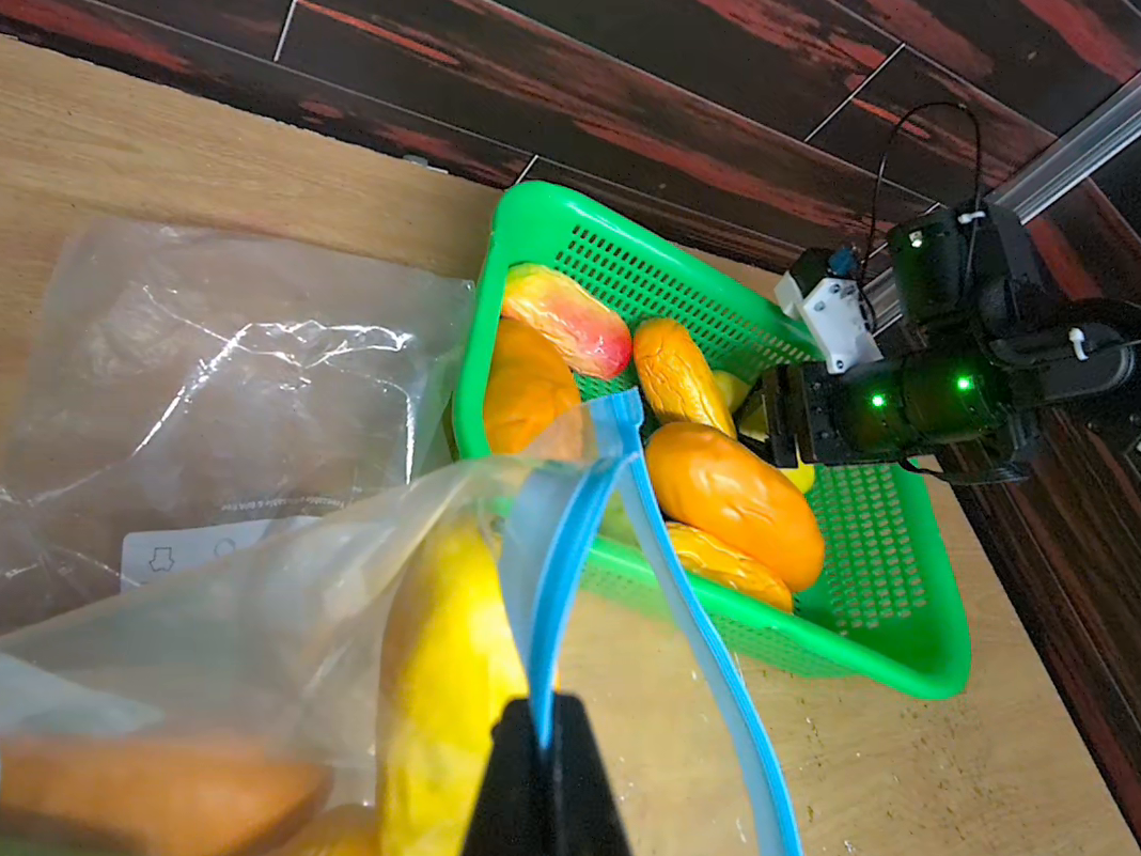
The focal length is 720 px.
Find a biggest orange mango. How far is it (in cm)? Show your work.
Position in the image: (720, 489)
Opposite edges: (717, 538), (762, 459)
Apparent size = √((762 − 717)² + (538 − 459)²) = 91 px
Real size ≈ 5.7 cm
Distance = focal length × real size ÷ apparent size = 720 × 5.7 ÷ 91 = 45.1 cm
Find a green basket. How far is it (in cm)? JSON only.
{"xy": [877, 623], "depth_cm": 49.3}
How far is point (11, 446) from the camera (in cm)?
33.4
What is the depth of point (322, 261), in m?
0.48
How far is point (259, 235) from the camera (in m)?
0.47
